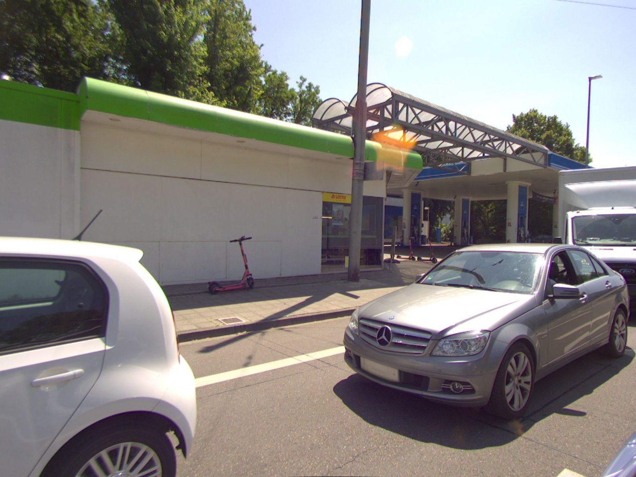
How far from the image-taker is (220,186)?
9.81 metres

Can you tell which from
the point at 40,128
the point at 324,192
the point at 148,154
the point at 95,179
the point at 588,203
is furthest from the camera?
the point at 324,192

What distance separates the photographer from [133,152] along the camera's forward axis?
8.58 metres

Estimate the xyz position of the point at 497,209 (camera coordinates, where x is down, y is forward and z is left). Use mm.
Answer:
(-3354, 47249, -21916)

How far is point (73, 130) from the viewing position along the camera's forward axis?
771cm

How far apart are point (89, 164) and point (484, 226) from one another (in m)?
59.0

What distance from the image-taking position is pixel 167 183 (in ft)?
29.7

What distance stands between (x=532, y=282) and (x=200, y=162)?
24.9ft

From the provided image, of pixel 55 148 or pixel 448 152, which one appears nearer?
pixel 55 148

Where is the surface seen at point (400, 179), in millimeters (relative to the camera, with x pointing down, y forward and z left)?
(-2289, 15916, -3388)

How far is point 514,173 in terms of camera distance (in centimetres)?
2293

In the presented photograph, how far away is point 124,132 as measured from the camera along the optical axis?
846 cm

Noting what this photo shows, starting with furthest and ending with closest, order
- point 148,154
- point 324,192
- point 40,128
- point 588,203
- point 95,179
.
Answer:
point 324,192
point 588,203
point 148,154
point 95,179
point 40,128

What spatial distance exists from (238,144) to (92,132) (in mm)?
3134

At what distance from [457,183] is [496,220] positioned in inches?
841

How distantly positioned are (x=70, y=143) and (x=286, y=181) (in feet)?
16.5

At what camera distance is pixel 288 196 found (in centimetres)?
1103

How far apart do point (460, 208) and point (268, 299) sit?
32390mm

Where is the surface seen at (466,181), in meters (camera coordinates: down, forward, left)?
(-3.80, 26.85, -10.27)

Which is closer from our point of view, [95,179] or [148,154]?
[95,179]

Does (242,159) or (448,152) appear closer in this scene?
(242,159)

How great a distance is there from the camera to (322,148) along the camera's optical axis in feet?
33.4

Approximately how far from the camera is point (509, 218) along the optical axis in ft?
83.6
